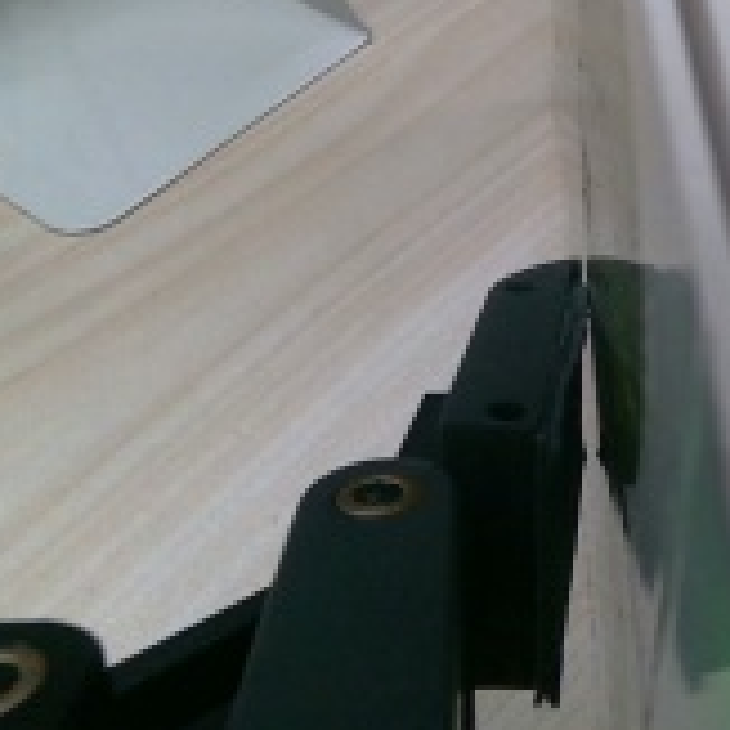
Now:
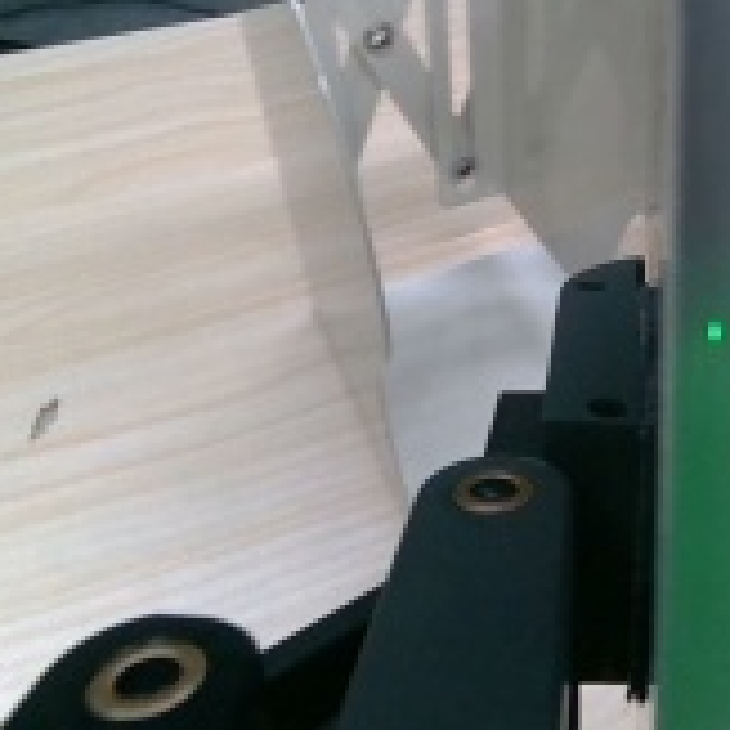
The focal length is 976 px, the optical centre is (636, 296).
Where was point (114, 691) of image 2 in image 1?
on the gripper
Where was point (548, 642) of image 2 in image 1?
on the gripper
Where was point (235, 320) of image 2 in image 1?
out of view
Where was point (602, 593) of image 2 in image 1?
on the gripper
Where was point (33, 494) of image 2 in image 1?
out of view
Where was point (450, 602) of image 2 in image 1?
on the gripper
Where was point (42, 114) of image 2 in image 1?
out of view
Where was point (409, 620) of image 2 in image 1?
on the gripper
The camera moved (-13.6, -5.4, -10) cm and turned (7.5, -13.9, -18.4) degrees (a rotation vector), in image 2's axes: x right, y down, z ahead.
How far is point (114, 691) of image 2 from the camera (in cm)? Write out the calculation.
Same point in image 1: it moves with the camera, so can't triangulate
Depth ≈ 6.0 cm
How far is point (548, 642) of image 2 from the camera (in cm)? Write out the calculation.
Same point in image 1: it moves with the camera, so can't triangulate
Depth ≈ 6.1 cm
